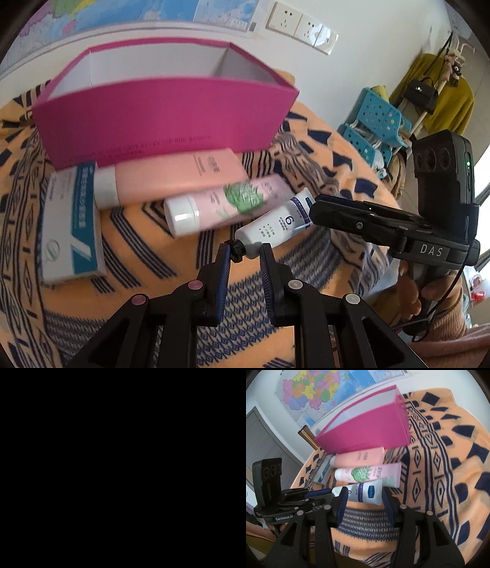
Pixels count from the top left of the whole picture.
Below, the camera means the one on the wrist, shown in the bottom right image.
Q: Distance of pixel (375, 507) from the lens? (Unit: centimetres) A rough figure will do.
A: about 15 centimetres
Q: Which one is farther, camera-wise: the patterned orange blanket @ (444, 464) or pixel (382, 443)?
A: pixel (382, 443)
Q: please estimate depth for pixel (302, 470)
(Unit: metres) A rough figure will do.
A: about 0.50 metres
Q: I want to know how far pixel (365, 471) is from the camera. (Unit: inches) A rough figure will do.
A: about 7 inches
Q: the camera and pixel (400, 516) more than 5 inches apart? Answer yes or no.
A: no
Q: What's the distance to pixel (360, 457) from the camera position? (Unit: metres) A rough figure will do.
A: about 0.23 metres
